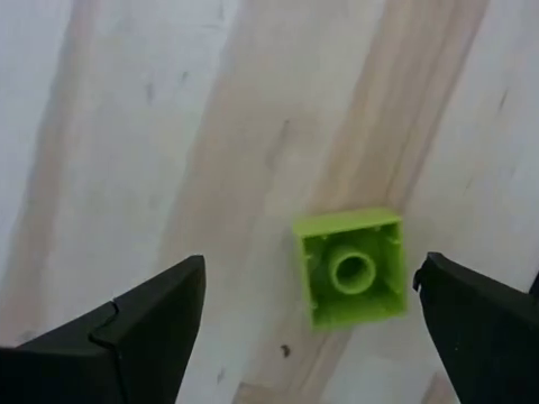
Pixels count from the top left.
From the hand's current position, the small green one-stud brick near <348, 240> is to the right.
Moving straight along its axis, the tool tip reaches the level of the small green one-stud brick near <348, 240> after 0.01 m.
